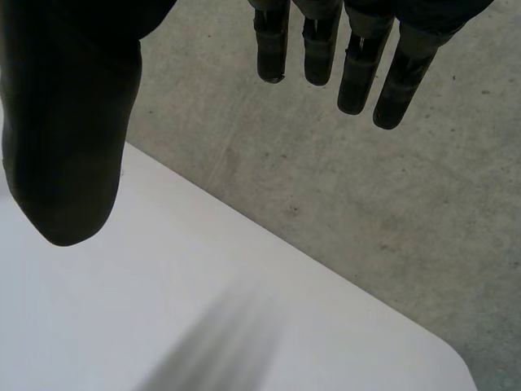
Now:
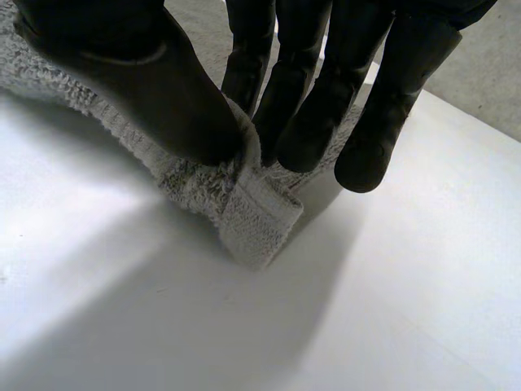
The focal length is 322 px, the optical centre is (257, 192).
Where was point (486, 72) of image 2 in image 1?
[356, 251]
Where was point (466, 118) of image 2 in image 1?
[345, 289]
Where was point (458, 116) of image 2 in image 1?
[339, 289]
